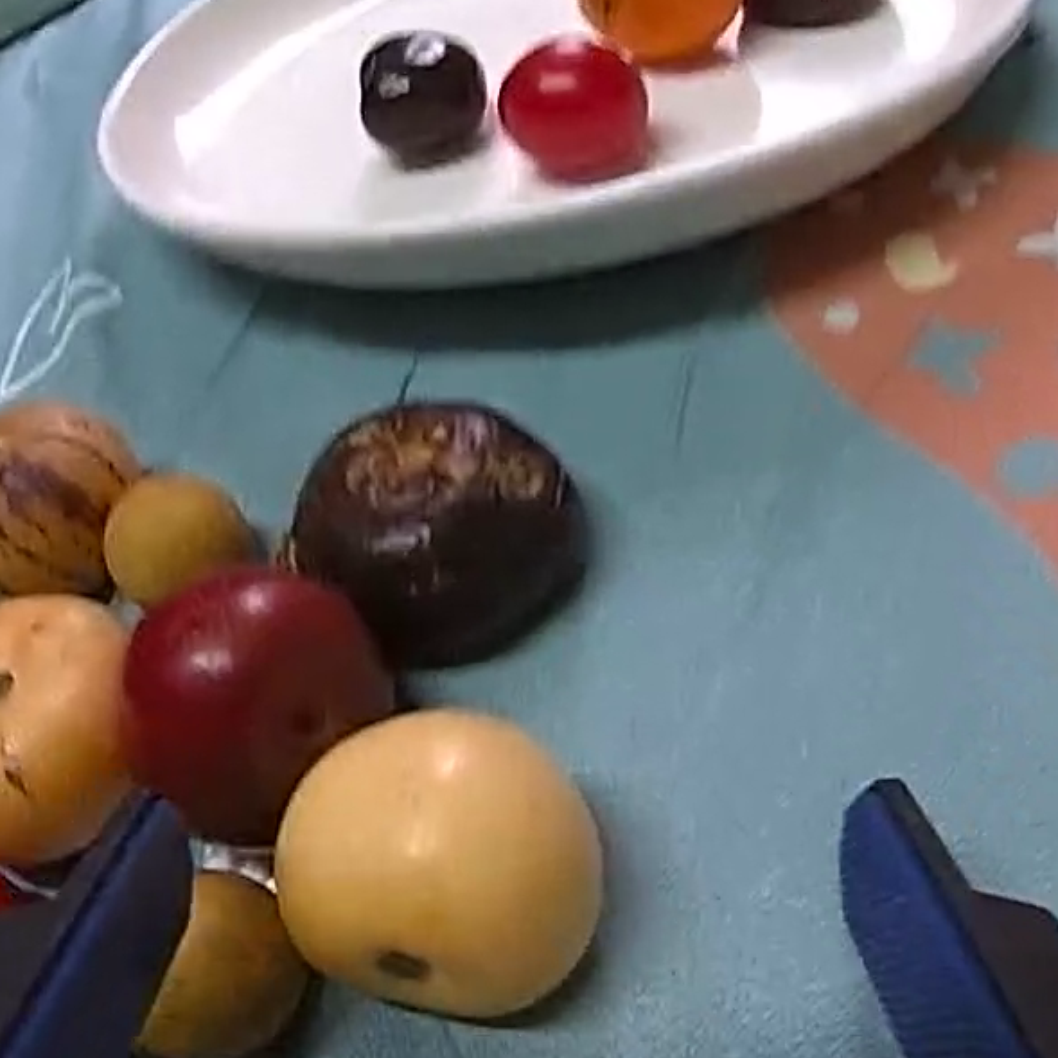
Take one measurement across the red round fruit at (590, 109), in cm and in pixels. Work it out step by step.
True size ≈ 3.3 cm
Edges: (500, 109), (649, 109)
Apparent size = 649 − 500 = 149 px
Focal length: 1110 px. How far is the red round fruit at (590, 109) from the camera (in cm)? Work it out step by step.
Depth = focal length × true size ÷ apparent size = 1110 × 3.3 ÷ 149 = 24.6 cm
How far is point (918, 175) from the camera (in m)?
0.226
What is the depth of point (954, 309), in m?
0.195
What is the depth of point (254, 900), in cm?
13.1
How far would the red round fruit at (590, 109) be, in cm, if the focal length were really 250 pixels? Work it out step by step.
Depth = focal length × true size ÷ apparent size = 250 × 3.3 ÷ 149 = 5.5 cm
